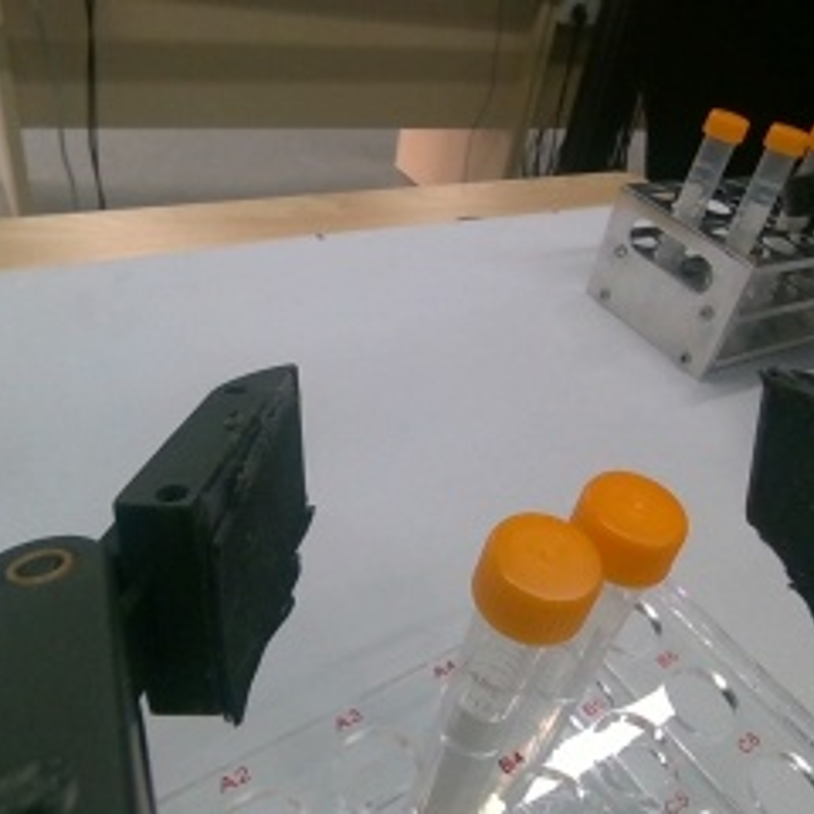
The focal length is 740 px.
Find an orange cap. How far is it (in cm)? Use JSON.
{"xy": [537, 571], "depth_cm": 12.2}
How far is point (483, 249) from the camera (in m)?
0.50
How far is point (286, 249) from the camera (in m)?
0.45
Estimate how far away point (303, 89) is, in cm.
155.5
